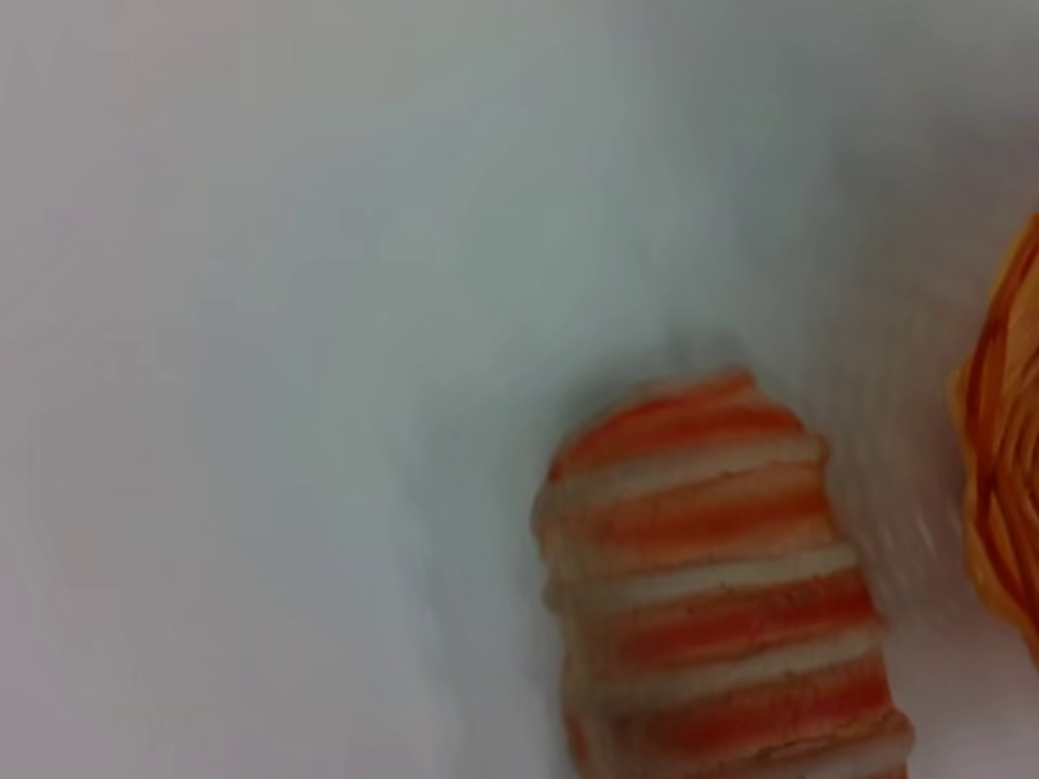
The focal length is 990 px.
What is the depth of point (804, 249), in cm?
23.1
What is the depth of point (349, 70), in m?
0.223
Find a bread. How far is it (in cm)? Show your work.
Location: (715, 567)
Endpoints: (554, 613), (862, 567)
Size in the image = sqrt((862 - 554)**2 + (613 - 567)**2) = 311 px
Actual size ~ 5.8 cm
Depth = focal length * actual size / size in the image = 990 * 5.8 / 311 = 18.5 cm
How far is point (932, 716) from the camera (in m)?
0.211
